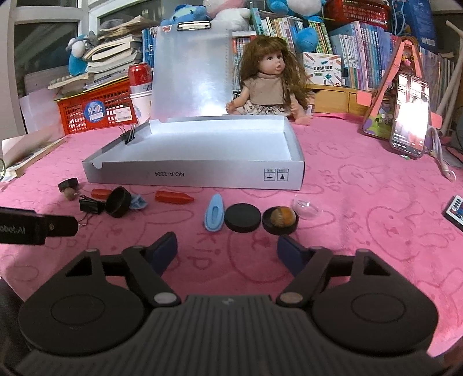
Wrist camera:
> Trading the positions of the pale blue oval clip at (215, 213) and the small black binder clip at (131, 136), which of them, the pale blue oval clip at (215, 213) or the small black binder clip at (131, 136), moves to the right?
The small black binder clip.
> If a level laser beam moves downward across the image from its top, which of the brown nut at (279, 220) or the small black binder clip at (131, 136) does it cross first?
The small black binder clip.
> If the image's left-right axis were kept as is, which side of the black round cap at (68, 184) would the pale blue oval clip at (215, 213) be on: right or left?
Right.
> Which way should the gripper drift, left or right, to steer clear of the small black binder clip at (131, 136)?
Right.
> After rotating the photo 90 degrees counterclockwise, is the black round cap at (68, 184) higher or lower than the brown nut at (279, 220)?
Lower.
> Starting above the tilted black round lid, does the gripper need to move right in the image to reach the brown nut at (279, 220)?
Yes.
